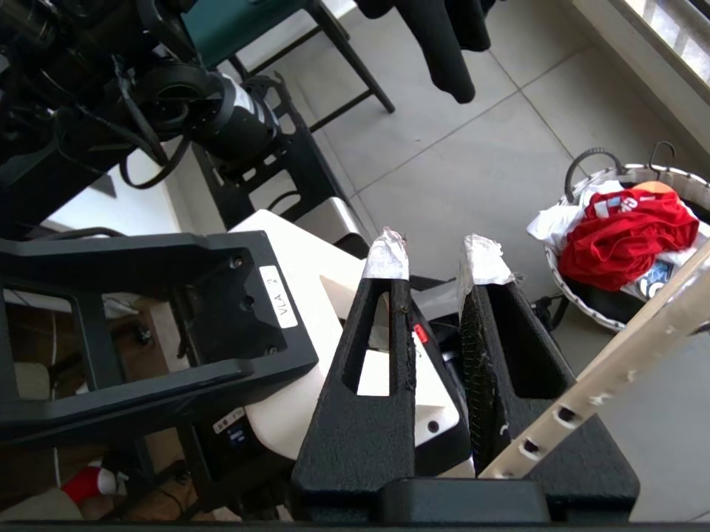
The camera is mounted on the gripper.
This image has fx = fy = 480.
camera to point (155, 391) distance pls
Options: 76.9 cm | 12.7 cm | 42.2 cm | 23.2 cm
23.2 cm
camera to point (648, 26) distance pls
Options: 919.7 cm | 447.2 cm | 217.5 cm | 105.8 cm
105.8 cm
camera to point (688, 106) distance pls
Options: 61.9 cm | 108.0 cm
108.0 cm
camera to point (419, 261) distance pls
Options: 69.6 cm | 144.9 cm
144.9 cm
